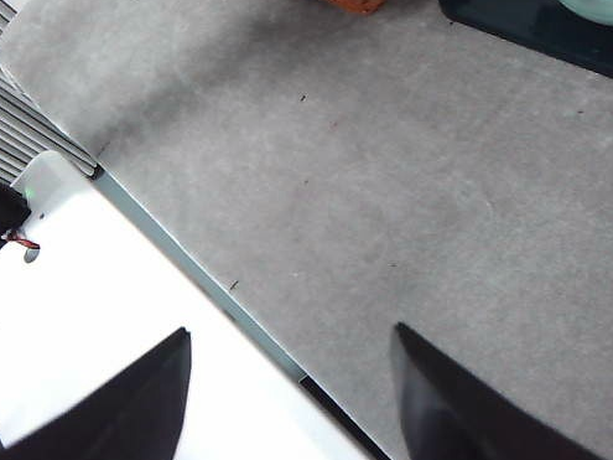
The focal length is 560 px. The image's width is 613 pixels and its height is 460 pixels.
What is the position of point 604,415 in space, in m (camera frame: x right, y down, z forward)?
(0.143, 0.089, 0.278)

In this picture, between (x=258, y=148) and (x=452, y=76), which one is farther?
(x=258, y=148)

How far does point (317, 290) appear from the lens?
36.9 cm

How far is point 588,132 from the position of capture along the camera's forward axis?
1.092ft

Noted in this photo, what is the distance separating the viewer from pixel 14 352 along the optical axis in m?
0.467

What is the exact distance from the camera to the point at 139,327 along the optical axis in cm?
42.1

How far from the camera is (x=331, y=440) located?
1.086 feet

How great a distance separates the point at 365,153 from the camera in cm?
39.3

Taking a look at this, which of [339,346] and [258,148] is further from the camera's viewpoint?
[258,148]

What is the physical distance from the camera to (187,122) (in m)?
0.487

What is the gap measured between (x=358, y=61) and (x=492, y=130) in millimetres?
125

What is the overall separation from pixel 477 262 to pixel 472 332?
4.1 centimetres

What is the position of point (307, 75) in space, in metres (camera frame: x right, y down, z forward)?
(0.001, -0.125, 0.446)

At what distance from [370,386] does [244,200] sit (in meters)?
0.171

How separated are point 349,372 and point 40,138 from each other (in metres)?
1.450

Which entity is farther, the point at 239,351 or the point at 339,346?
the point at 239,351

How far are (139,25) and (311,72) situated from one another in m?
0.239

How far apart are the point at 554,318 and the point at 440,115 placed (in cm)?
15.1

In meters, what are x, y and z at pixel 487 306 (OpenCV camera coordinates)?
(0.101, 0.043, 0.319)

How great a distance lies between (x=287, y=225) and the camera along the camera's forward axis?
0.399m

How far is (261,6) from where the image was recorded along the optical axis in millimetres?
503

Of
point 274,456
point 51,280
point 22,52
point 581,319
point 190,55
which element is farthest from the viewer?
point 22,52

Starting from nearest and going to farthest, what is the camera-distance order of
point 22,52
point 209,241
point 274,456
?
point 274,456
point 209,241
point 22,52
